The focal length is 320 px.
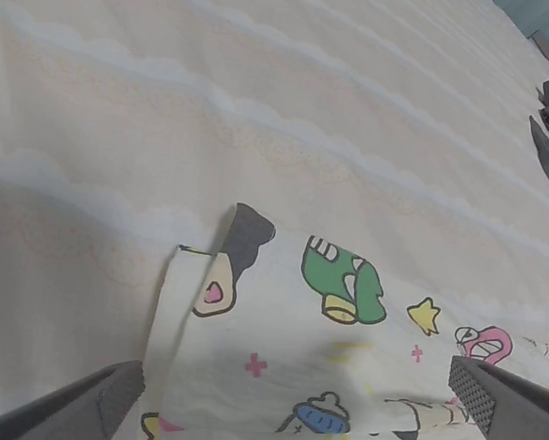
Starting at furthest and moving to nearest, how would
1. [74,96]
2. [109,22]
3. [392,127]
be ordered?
[392,127]
[109,22]
[74,96]

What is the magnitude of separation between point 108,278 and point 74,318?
0.019 meters

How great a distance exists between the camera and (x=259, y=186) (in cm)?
15.3

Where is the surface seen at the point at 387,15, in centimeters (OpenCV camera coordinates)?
(12.2, -22.4, 30.4)

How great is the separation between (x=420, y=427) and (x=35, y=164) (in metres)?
0.173

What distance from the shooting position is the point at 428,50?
1.043ft

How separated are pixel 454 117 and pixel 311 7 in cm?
17.3

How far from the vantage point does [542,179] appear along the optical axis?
1.186ft

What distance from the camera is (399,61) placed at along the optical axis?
0.270 meters

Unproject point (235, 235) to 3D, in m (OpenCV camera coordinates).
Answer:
(-0.015, 0.006, 0.123)

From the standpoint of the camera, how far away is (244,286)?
0.118 meters

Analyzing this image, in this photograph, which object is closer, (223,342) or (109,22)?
(223,342)

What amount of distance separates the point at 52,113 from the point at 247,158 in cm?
9.1

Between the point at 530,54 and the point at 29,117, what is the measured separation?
1251mm

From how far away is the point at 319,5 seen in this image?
0.246 meters

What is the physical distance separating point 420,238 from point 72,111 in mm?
201

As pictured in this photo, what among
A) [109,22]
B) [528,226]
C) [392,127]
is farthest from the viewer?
[528,226]

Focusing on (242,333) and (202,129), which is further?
(202,129)

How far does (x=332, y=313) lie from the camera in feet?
0.414

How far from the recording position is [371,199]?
0.603ft

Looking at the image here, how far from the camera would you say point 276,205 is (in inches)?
6.04

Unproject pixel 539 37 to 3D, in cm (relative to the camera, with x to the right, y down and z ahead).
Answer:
(143.3, -98.8, 126.9)

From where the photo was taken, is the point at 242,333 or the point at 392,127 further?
the point at 392,127
